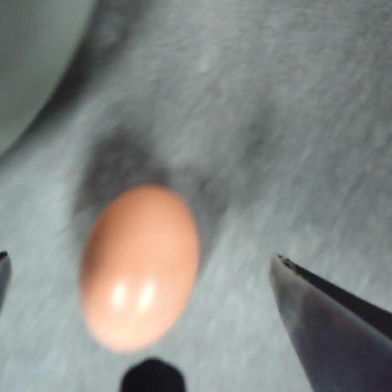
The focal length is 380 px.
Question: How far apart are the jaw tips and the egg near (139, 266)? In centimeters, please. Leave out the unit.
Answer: 0.8

